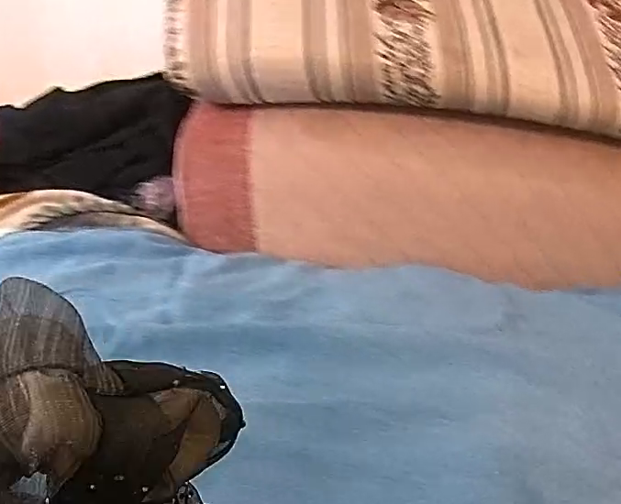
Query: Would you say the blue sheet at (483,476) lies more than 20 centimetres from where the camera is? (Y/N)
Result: Y
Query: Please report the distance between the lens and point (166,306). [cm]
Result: That's 50.8 centimetres.
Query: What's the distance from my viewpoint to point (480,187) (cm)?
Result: Roughly 62.4 centimetres.
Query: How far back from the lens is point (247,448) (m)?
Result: 0.329 metres or so.
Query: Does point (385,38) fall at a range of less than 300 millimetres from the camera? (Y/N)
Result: N
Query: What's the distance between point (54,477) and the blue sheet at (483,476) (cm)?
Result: I'd say 29.7 centimetres.
